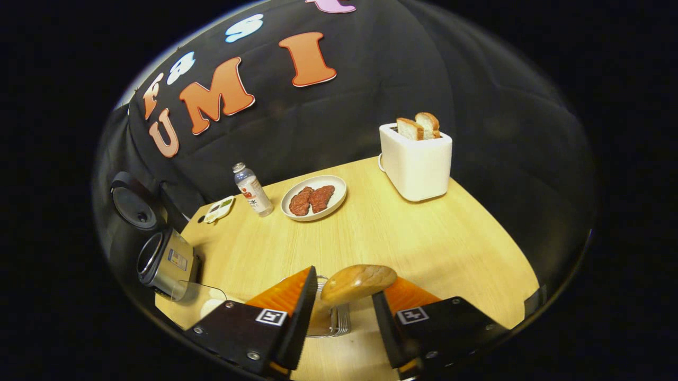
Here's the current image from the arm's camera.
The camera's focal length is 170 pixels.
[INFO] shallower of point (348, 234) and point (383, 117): point (348, 234)
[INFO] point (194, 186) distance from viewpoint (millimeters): 676
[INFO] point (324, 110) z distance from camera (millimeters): 556
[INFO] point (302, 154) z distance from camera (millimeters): 660
